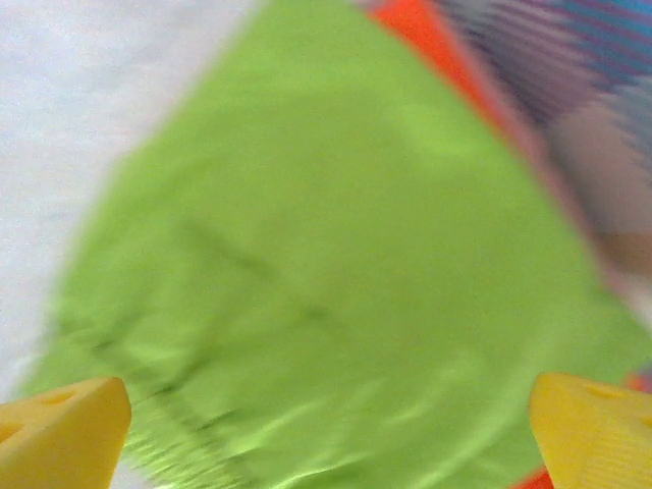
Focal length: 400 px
In this image, the depth of the green shorts @ (337, 275) is roughly 22.0 cm.
The estimated depth of point (77, 209) from the camera is 32.2 cm.
From the lens, point (247, 357) is about 22.5 cm away.
The depth at point (216, 49) is 30.3 cm.
